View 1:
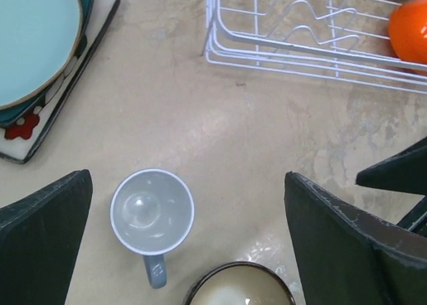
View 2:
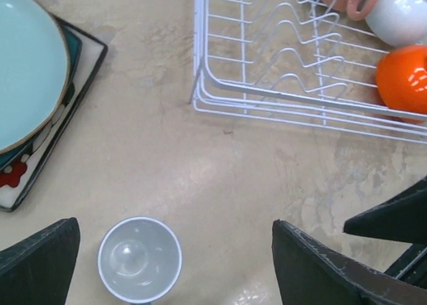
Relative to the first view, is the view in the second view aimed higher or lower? higher
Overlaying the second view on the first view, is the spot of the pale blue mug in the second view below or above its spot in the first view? below
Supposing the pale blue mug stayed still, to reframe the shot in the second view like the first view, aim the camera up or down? down
